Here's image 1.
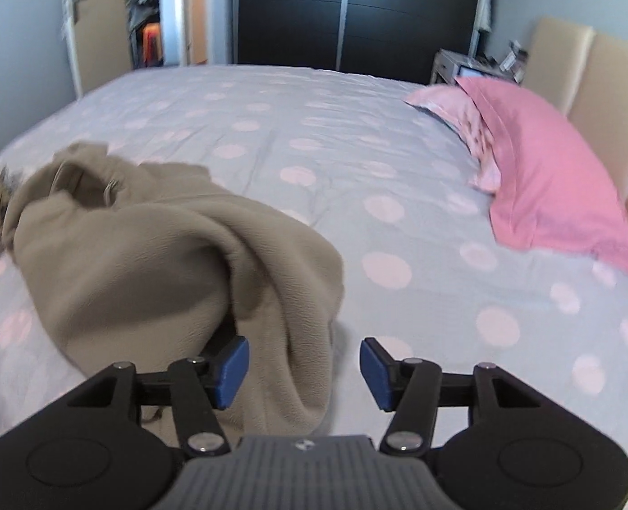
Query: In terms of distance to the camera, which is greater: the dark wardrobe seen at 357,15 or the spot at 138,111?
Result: the dark wardrobe seen at 357,15
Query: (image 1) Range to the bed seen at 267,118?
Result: 0.833 m
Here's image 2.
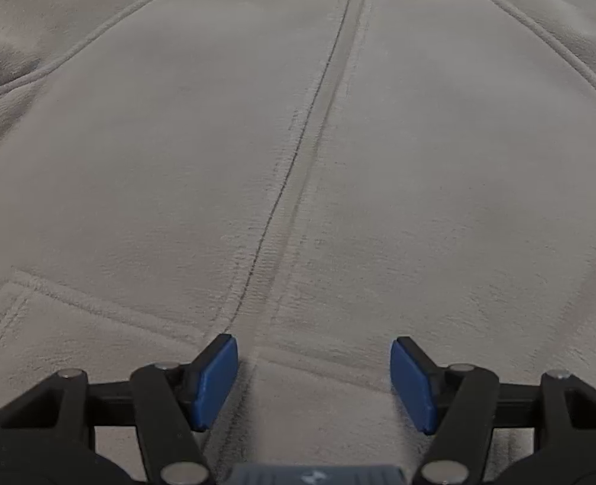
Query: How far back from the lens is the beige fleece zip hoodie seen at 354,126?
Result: 0.224 m
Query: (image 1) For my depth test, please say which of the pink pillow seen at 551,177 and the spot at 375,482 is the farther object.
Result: the pink pillow seen at 551,177
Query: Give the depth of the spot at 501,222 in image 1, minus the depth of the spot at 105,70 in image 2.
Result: 0.304 m
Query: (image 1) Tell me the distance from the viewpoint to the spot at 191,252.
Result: 0.254 m
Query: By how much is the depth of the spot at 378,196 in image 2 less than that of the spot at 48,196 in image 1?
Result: 0.206 m
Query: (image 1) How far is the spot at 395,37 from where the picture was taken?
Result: 1.834 m
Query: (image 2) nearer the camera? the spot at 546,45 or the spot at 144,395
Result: the spot at 144,395
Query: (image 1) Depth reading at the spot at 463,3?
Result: 1.551 m
